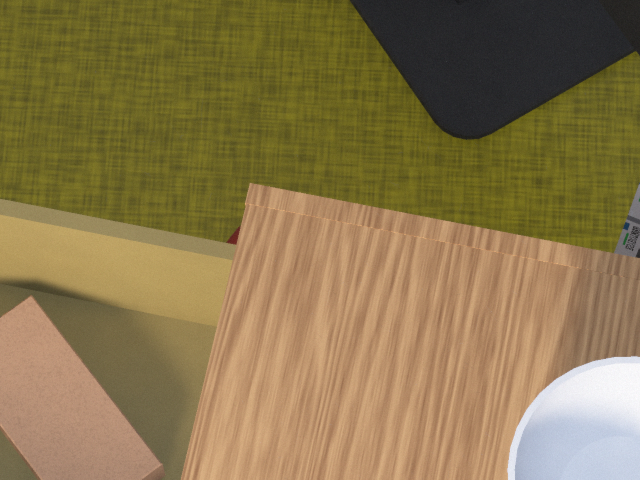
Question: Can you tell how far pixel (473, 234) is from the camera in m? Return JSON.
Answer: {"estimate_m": 1.00}

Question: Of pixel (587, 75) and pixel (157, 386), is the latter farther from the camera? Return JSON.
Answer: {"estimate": false}

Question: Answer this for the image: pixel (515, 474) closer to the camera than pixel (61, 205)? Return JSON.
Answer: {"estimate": true}

